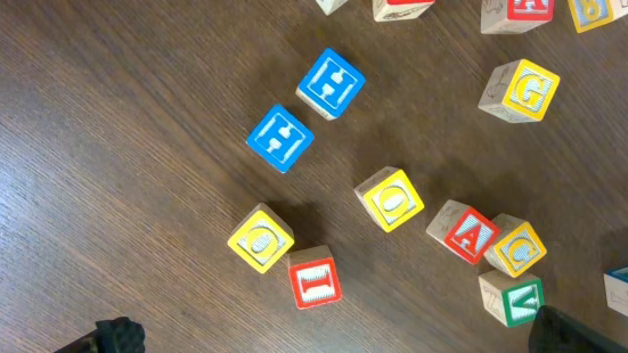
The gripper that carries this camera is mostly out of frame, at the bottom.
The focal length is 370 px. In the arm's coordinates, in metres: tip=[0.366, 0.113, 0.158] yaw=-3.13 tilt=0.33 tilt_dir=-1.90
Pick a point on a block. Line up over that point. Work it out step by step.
Block: pixel (262, 238)
Where the gripper would land: (296, 219)
Gap right in the picture ≈ -0.022 m
Gap up in the picture ≈ -0.006 m
Picture right, in the arm's axes = (cos(yaw), sin(yaw)) = (cos(-3.13), sin(-3.13)) = (-1.000, -0.012)
Picture up, in the arm's axes = (-sin(yaw), cos(yaw)) = (0.012, -1.000)
Move = gap right × picture right + gap up × picture up = -0.022 × (-1.000, -0.012) + (-0.006) × (0.012, -1.000) = (0.022, 0.006) m
Goal = tip + move = (0.366, 0.113) + (0.022, 0.006) = (0.388, 0.119) m
Length of the move = √(0.022² + 0.006²) = 0.023 m
Lined up before moving (within 0.02 m)? 0.023 ≥ 0.02, so no
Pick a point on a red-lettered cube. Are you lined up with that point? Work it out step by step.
Red-lettered cube: pixel (459, 227)
Where the gripper would land: (296, 219)
Gap right in the picture ≈ 0.106 m
Gap up in the picture ≈ 0.000 m
Picture right, in the arm's axes = (cos(yaw), sin(yaw)) = (cos(-3.13), sin(-3.13)) = (-1.000, -0.012)
Picture up, in the arm's axes = (-sin(yaw), cos(yaw)) = (0.012, -1.000)
Move = gap right × picture right + gap up × picture up = 0.106 × (-1.000, -0.012) + 0.000 × (0.012, -1.000) = (-0.106, -0.001) m
Goal = tip + move = (0.366, 0.113) + (-0.106, -0.001) = (0.260, 0.112) m
Length of the move = √((-0.106)² + (-0.001)²) = 0.106 m
Lined up (within 0.02 m)? 0.106 ≥ 0.02, so no
